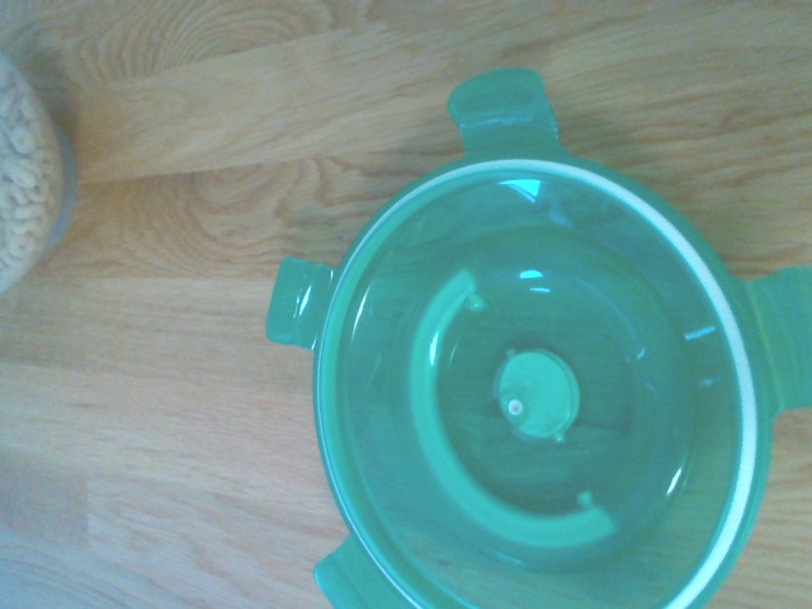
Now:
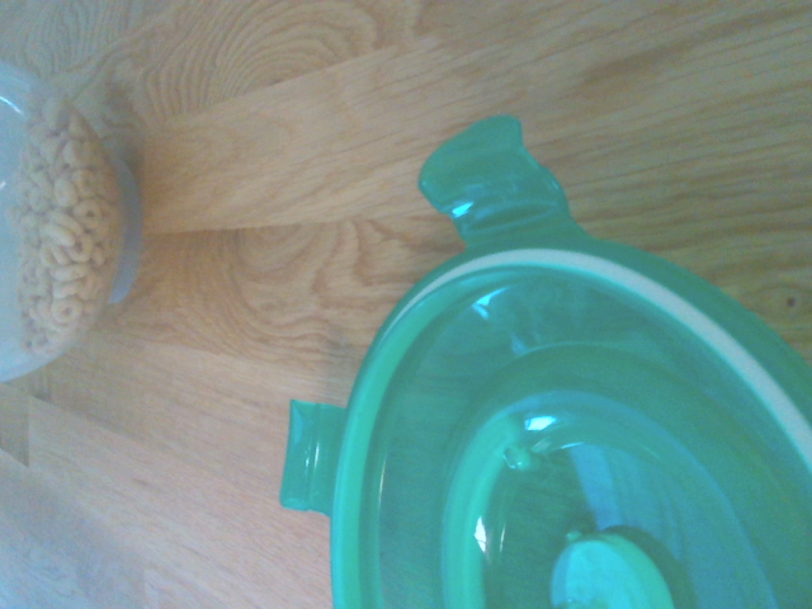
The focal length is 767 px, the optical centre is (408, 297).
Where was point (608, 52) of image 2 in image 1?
[516, 38]
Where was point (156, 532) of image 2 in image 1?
[102, 445]
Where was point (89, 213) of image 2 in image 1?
[45, 160]
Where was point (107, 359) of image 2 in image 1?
[32, 302]
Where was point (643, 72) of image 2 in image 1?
[540, 51]
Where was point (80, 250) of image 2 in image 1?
[38, 192]
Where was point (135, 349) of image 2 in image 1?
[70, 288]
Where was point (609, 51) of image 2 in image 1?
[517, 37]
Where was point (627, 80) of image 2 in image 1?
[529, 56]
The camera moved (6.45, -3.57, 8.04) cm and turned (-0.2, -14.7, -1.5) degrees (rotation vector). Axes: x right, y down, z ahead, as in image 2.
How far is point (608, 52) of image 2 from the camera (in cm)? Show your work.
Same point in image 1: (516, 38)
Lens distortion: small
Corrected for the turn = (516, 38) rotated by (0.2, 14.7, 1.5) degrees = (737, 21)
Parallax in x = 737 − 608 = 129 px
Pixels from centre = 737 − 408 = 329 px
Depth = (focal length × move right − pixels from centre × move ahead) / parallax = (767 × 6.45 − 329 × 8.04) / 129 = (4947.15 − 2645.16) / 129 = 2301.99 / 129 = 17.8 cm
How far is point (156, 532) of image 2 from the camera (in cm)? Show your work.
Same point in image 1: (102, 445)
Lens distortion: small
Corrected for the turn = (102, 445) rotated by (0.2, 14.7, 1.5) degrees = (310, 428)
Parallax in x = 310 − 156 = 154 px
Pixels from centre = 310 − 408 = -98 px
Depth = (focal length × move right − pixels from centre × move ahead) / parallax = (767 × 6.45 − (-98) × 8.04) / 154 = (4947.15 − (-787.92)) / 154 = 5735.07 / 154 = 37.2 cm
